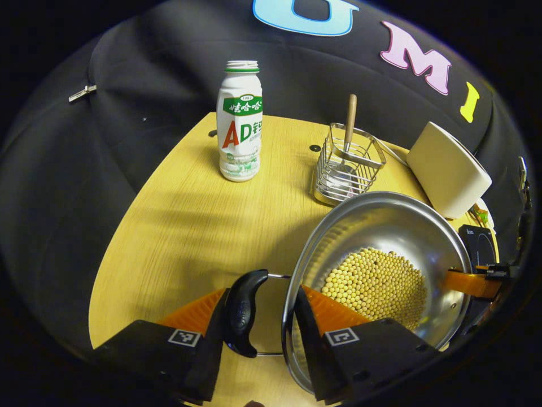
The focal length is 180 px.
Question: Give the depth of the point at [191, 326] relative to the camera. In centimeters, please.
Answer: 7

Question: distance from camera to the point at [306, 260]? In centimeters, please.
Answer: 13

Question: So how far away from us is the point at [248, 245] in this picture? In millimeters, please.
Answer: 196

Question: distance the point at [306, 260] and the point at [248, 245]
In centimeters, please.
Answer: 8

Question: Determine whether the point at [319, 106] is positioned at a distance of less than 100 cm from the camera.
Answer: Yes.

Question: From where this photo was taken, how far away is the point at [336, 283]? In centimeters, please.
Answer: 17

